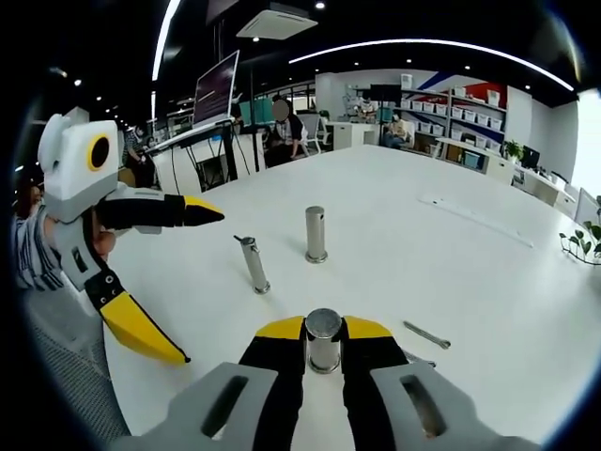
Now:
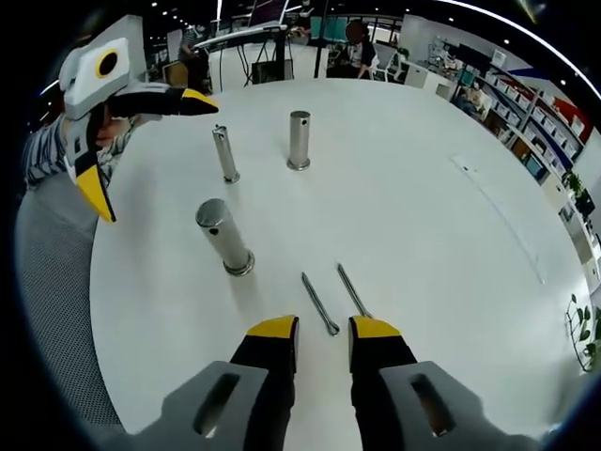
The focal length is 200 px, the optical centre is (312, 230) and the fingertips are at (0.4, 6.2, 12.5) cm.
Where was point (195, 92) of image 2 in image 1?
[197, 199]
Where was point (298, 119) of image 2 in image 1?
[314, 215]
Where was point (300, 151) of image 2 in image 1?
[318, 244]
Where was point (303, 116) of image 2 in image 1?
[319, 212]
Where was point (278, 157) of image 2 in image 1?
[294, 254]
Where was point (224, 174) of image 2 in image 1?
[256, 285]
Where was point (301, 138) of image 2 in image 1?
[319, 232]
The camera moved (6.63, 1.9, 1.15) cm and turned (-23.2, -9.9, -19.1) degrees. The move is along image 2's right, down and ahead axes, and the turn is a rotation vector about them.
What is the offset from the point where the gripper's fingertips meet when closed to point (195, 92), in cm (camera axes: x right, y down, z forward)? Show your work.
In image 1: (197, 199)
Lens distortion: too large to triangulate
Depth ≈ 14.8 cm
Right of the camera ≈ -12.6 cm
Down from the camera ≈ -14.8 cm
Offset = (right, down, depth) - fingertips = (-12.6, -14.8, 14.8) - (0.4, 6.2, 12.5) = (-13.0, -21.0, 2.3) cm
Would the fingertips close on that exact spot? no
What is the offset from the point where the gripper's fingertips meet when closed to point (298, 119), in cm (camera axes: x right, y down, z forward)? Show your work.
In image 1: (314, 215)
Lens distortion: large, but it mostly cancels out here
Without the rotation = (314, 215) rotated by (23.2, 9.9, 19.1) degrees = (372, 134)
Parallax in x = 372 - 298 = 74 px
Pixels from centre = 372 - 312 = 60 px
Depth = (focal length × move right - pixels from centre × move ahead) / parallax = (200 × 6.63 - 60 × 1.15) / 74 = (1326 - 69) / 74 = 1257 / 74 = 17.0 cm
Right of the camera ≈ -1.4 cm
Down from the camera ≈ -10.6 cm
Offset = (right, down, depth) - fingertips = (-1.4, -10.6, 17.0) - (0.4, 6.2, 12.5) = (-1.8, -16.8, 4.5) cm
Would the fingertips close on that exact spot? no
